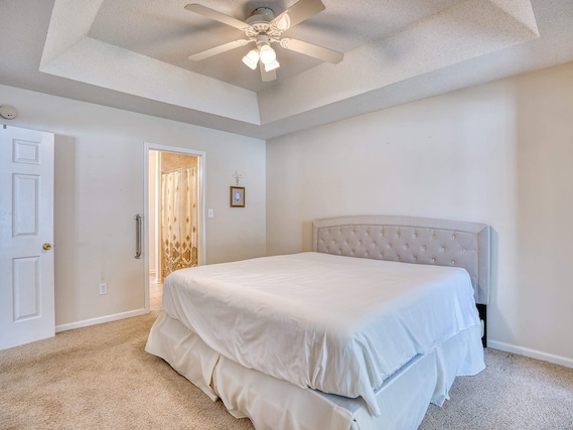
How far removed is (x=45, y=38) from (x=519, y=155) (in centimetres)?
365

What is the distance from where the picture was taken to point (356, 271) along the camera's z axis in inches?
96.3

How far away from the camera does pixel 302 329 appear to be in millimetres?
1413

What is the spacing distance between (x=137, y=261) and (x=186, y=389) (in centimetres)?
196

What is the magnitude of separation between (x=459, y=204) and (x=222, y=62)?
2659 mm

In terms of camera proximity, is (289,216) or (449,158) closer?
(449,158)

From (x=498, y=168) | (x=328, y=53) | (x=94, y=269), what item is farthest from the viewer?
(x=94, y=269)

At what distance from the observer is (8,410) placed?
1815mm

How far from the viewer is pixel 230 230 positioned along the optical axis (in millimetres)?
4393

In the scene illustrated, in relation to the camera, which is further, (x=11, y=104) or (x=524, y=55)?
(x=11, y=104)

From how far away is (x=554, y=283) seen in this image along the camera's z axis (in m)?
2.34

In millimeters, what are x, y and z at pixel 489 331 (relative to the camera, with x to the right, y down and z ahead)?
(1780, 1022, 2637)

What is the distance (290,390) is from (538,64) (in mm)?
2909

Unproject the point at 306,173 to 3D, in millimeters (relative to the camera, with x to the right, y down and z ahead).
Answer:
(278, -568, 4177)

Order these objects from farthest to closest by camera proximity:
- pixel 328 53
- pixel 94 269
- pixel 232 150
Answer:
pixel 232 150 > pixel 94 269 > pixel 328 53

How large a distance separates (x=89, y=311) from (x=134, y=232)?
93cm

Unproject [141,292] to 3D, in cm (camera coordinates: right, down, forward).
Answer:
(-170, 91, 358)

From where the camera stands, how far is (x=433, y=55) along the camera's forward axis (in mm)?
2377

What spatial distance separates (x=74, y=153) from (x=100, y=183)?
0.37 meters

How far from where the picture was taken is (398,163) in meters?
3.24

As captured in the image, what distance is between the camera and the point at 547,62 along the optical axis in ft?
7.52

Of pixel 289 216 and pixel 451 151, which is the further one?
pixel 289 216

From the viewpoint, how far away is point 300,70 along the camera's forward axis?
319cm
